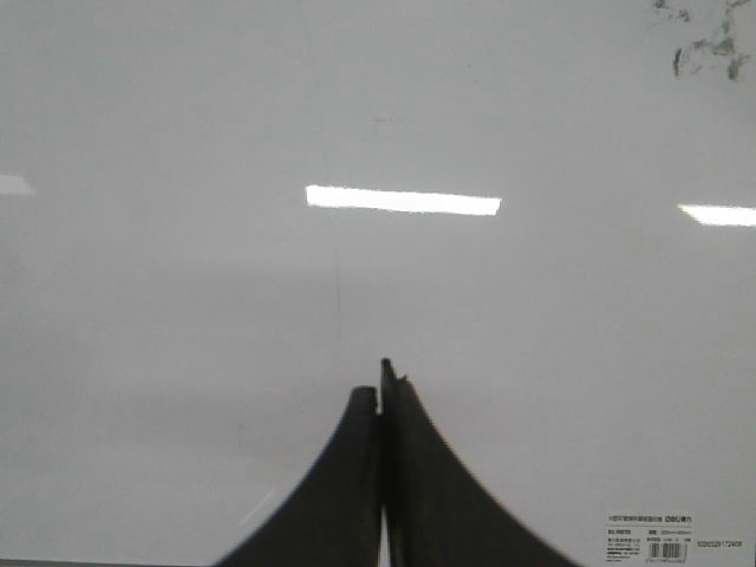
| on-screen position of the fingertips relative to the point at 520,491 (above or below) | above |
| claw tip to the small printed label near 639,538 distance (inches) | 11.3 |
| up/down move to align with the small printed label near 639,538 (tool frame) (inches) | down: 7.4 |
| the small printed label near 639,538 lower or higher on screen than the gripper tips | lower |
